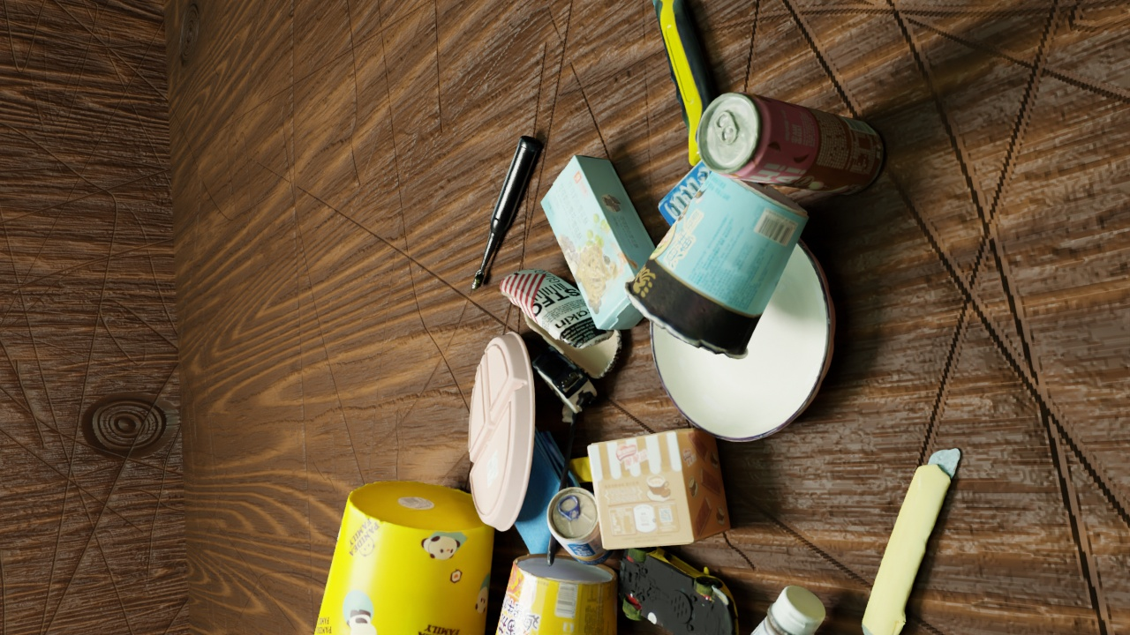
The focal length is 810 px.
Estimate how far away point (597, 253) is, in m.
0.798
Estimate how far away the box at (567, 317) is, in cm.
87.5
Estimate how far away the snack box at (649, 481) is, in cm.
72.8
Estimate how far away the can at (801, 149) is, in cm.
58.3
